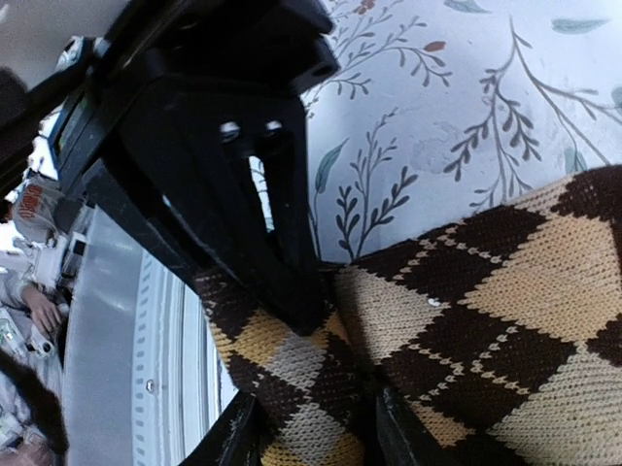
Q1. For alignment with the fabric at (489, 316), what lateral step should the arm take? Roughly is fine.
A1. right 0.05 m

